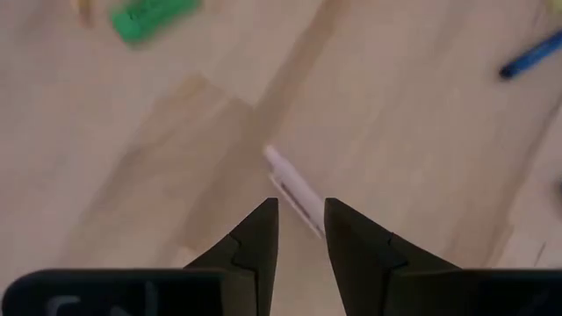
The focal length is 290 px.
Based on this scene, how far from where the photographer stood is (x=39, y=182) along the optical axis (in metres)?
0.145

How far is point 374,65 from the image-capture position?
15.4cm

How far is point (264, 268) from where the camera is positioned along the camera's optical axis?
6.2 cm

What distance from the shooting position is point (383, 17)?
15.8 cm

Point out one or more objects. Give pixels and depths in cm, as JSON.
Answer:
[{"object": "pale white pencil", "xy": [294, 188], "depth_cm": 14.4}]

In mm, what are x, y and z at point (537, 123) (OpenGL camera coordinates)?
(136, 20, -148)

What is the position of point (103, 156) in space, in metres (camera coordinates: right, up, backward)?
(-0.092, 0.002, -0.147)

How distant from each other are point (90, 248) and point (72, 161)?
4.6 cm

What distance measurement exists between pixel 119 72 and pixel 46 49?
0.145ft

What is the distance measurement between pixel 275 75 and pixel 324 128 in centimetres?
3.9

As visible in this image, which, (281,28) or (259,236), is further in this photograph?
(281,28)

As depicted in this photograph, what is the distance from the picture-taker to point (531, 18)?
0.157 metres

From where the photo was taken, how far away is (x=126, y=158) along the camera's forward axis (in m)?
0.147

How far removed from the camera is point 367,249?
0.229 feet

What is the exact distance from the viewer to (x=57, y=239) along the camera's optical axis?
141mm

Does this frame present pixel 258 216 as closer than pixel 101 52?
Yes

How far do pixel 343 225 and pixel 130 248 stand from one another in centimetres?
11.1
